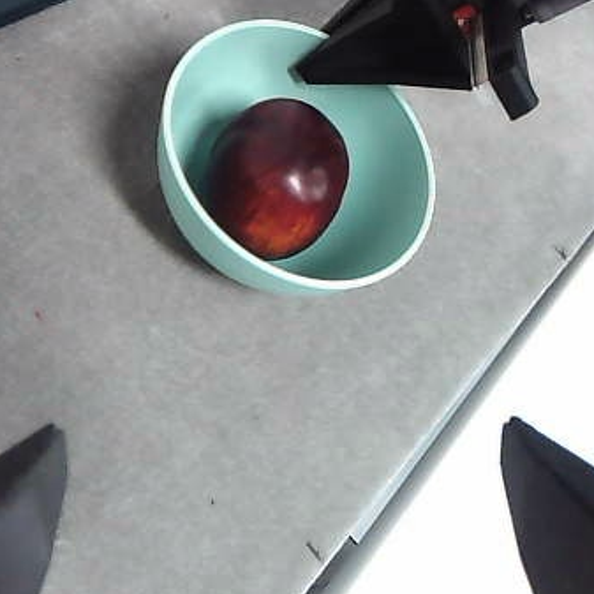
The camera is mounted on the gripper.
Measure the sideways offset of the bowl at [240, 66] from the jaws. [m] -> It's 0.021 metres to the left.
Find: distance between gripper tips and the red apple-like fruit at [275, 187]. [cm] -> The fingertips are 19.5 centimetres from the red apple-like fruit at [275, 187].
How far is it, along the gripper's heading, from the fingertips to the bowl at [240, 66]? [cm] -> That'd be 25.1 centimetres.
